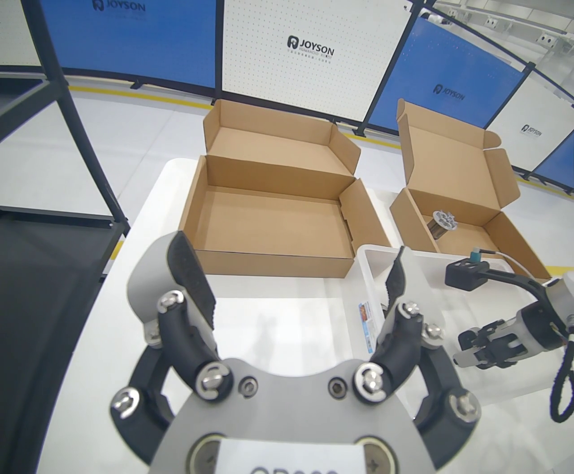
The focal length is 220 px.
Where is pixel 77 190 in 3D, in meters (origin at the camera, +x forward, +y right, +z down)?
(1.040, -1.072, -0.241)

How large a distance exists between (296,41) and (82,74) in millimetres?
1713

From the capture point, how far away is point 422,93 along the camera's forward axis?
1976mm

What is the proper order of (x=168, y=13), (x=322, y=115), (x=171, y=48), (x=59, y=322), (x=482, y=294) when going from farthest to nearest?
1. (x=322, y=115)
2. (x=171, y=48)
3. (x=168, y=13)
4. (x=482, y=294)
5. (x=59, y=322)

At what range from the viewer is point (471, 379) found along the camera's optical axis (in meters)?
0.312

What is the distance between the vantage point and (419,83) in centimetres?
191.0

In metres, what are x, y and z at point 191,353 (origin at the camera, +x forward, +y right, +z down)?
(0.070, -0.032, 0.038)

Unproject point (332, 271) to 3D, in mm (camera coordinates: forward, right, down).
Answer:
(347, 75, 54)

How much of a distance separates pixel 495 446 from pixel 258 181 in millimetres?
576

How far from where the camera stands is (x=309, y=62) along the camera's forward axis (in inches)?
65.41

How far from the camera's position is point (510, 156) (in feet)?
8.470

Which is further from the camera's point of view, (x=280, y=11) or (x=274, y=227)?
(x=280, y=11)

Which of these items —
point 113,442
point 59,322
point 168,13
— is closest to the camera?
point 113,442

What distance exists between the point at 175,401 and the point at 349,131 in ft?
8.217

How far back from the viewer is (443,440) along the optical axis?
56mm

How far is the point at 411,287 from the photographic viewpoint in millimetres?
92

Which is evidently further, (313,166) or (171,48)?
(171,48)

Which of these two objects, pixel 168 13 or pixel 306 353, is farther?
pixel 168 13

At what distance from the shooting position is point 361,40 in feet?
5.176

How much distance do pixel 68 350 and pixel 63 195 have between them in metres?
1.061

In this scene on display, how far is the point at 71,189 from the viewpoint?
1037mm

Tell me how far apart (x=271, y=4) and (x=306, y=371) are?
81.39 inches

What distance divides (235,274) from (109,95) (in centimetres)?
230.2
